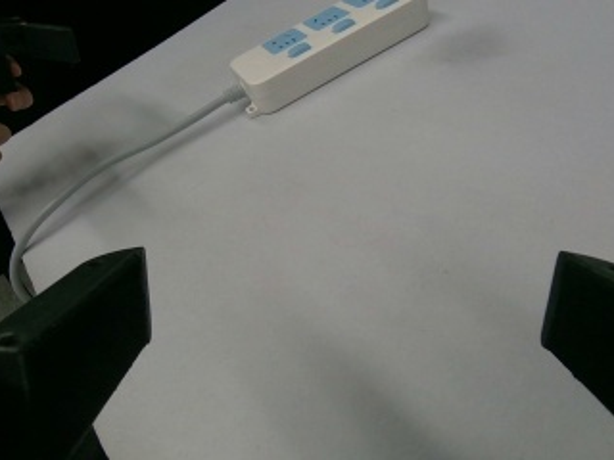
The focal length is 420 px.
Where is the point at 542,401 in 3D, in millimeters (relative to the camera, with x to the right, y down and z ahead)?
(81, 60, 145)

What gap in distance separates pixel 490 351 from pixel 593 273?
3.97 inches

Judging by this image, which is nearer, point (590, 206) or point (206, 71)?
point (590, 206)

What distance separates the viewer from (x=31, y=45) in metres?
0.318

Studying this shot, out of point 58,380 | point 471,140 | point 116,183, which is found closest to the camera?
point 58,380

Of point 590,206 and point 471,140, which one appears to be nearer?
point 590,206

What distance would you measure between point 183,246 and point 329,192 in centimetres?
9.9

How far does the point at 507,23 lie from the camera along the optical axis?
1.000 feet

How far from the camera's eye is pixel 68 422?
0.067 metres

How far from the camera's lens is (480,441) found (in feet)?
0.470

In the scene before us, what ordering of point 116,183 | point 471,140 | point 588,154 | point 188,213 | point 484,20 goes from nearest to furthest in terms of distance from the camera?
1. point 588,154
2. point 471,140
3. point 188,213
4. point 484,20
5. point 116,183

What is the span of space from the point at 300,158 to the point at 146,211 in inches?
4.72

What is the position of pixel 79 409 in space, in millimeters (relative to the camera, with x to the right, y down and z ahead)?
(-39, 30, 70)

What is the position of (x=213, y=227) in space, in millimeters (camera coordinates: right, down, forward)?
(-60, -2, 267)

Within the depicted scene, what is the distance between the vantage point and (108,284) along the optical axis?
0.263ft

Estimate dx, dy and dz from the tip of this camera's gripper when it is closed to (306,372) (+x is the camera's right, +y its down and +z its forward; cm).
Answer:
(-0.8, 5.6, 6.9)

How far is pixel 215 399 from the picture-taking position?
0.615 feet

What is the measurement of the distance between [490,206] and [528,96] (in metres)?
0.089

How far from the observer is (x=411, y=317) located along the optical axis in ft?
0.596

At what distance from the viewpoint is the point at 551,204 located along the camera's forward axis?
0.194 m

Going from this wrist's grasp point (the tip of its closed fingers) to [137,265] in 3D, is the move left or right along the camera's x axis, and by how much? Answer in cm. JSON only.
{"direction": "left", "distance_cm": 4.5}

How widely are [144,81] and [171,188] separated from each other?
0.241 metres

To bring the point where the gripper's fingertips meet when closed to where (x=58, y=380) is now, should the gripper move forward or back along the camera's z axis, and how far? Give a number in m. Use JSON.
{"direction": "back", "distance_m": 0.048}

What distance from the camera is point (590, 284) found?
0.072 m

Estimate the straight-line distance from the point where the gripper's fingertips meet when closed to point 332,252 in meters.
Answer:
0.108

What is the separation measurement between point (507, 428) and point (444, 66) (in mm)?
242

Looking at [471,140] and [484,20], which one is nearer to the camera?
[471,140]
